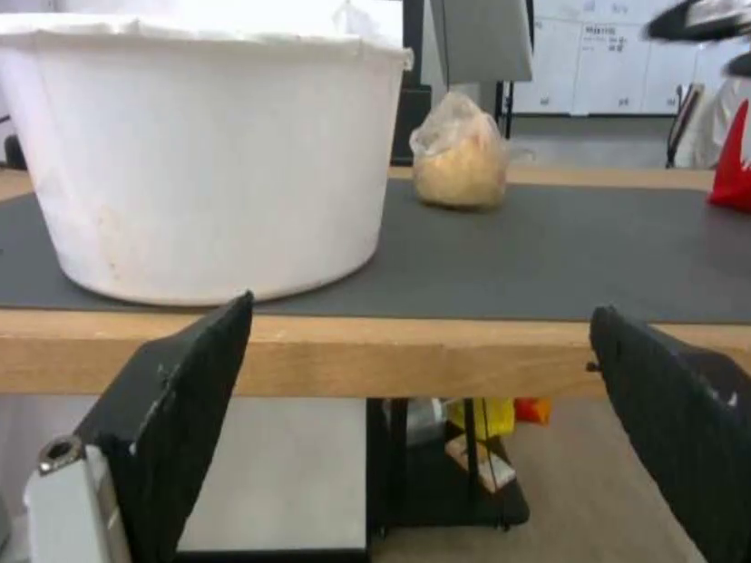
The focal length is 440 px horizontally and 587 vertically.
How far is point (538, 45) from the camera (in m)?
2.66
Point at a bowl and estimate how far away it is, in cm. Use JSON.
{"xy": [197, 155], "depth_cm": 18.3}
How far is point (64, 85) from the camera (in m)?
0.17
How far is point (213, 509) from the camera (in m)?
1.03
